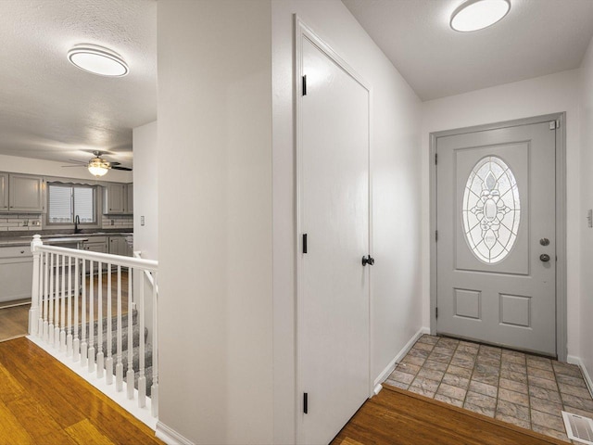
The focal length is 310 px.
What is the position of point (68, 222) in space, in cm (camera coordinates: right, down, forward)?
(-492, -1, 677)

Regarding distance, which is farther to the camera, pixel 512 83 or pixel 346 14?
pixel 512 83

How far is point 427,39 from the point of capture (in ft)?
7.50

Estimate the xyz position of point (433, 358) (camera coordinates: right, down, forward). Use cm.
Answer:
(124, 123, 286)

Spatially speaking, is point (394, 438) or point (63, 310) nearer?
point (394, 438)

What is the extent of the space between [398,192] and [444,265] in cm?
118

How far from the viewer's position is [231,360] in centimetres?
147

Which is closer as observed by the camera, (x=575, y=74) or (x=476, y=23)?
(x=476, y=23)

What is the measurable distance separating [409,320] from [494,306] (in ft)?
2.89

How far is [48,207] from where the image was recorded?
21.1 ft

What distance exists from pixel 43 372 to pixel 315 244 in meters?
2.67

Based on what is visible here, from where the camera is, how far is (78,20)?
79.7 inches

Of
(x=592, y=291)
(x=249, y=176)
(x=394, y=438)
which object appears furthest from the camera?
(x=592, y=291)

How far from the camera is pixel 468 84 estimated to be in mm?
3041

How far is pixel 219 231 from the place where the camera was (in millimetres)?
1522

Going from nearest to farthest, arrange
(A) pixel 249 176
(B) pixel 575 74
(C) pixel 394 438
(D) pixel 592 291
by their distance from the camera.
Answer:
(A) pixel 249 176, (C) pixel 394 438, (D) pixel 592 291, (B) pixel 575 74

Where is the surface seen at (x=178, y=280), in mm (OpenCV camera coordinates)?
(-651, 319, 1734)

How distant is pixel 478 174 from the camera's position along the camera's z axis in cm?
322

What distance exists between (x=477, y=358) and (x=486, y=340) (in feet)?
1.34

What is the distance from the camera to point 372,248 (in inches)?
88.9

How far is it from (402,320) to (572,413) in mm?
1229

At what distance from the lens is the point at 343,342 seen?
189 cm

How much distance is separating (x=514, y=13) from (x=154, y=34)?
7.86 feet
